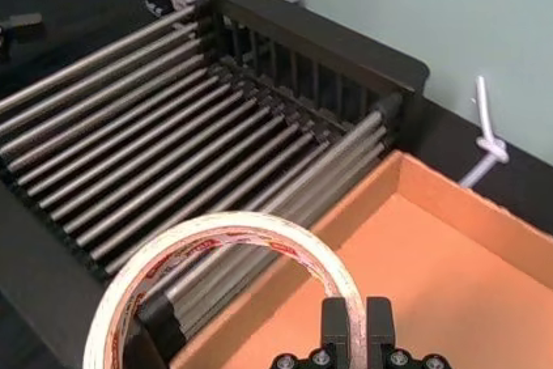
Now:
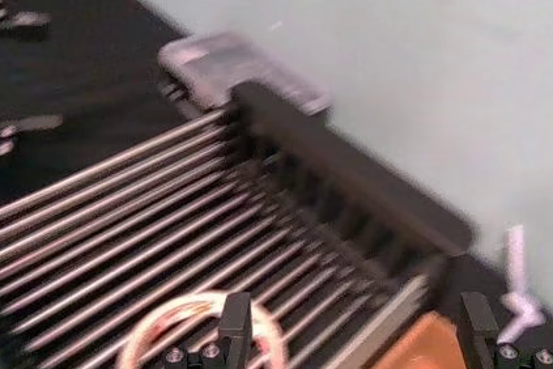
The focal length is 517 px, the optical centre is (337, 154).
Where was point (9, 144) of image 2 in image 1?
[1, 39]
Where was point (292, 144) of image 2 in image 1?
[256, 23]
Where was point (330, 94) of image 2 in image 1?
out of view
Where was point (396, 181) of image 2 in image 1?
[352, 38]
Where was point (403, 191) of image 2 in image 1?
[358, 46]
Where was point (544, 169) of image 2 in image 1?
[492, 13]
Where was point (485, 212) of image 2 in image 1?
[450, 70]
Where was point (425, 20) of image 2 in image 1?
out of view
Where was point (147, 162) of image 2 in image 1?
[131, 57]
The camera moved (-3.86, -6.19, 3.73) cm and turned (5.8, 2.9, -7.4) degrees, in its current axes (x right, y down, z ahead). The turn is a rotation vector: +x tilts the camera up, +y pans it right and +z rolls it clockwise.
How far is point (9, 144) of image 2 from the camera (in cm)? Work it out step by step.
In image 1: (1, 39)
Lens distortion: small
Without the rotation = (1, 39) rotated by (-5.8, -2.9, 7.4) degrees = (-15, 46)
Disparity in y = 46 - 144 = -98 px
Pixels from centre = 46 - 154 = -108 px
Depth = (focal length * move down - pixels from centre * move ahead) / disparity = (517 * (-6.19) - (-108) * 3.73) / (-98) = (-3200.23 - (-402.84)) / (-98) = -2797.39 / (-98) = 28.5 cm
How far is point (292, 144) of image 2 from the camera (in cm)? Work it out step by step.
In image 1: (256, 23)
Lens distortion: small
Without the rotation = (256, 23) rotated by (-5.8, -2.9, 7.4) degrees = (245, 66)
Disparity in y = 66 - 144 = -78 px
Pixels from centre = 66 - 154 = -88 px
Depth = (focal length * move down - pixels from centre * move ahead) / disparity = (517 * (-6.19) - (-88) * 3.73) / (-78) = (-3200.23 - (-328.24)) / (-78) = -2871.99 / (-78) = 36.8 cm
